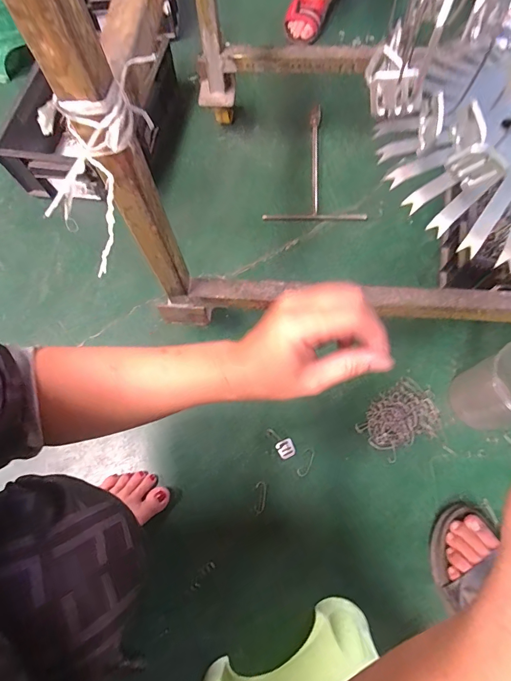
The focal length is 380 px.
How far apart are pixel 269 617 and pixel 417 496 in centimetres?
26.8

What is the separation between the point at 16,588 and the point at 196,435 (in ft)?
1.294

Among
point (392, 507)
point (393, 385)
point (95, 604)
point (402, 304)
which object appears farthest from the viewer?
point (393, 385)

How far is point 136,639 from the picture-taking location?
502mm

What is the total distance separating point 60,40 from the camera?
204 millimetres

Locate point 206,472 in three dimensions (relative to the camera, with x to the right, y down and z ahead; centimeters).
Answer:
(-7.4, 20.2, 58.1)

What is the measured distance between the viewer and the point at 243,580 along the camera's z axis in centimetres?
53.4

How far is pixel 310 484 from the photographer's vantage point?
1.874 feet

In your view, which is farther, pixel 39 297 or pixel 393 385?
pixel 39 297

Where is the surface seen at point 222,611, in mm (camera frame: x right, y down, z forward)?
(-45, 373, 523)

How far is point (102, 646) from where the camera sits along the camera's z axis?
0.220 meters

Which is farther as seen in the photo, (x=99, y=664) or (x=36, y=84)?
(x=36, y=84)

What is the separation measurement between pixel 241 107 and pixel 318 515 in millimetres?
862

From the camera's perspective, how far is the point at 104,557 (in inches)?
9.27

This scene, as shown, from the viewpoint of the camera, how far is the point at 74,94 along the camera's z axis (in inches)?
9.27

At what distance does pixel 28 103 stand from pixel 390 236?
75.0 centimetres

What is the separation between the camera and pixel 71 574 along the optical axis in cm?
22.1

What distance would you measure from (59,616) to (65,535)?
4.1cm

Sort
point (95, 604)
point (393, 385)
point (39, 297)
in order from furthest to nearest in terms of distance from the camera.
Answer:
1. point (39, 297)
2. point (393, 385)
3. point (95, 604)

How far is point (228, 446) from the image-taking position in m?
0.593

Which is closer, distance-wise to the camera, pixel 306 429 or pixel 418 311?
pixel 418 311

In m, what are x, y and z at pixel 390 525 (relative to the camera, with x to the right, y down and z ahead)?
(0.194, 0.265, 0.545)

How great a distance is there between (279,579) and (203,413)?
26.0 cm
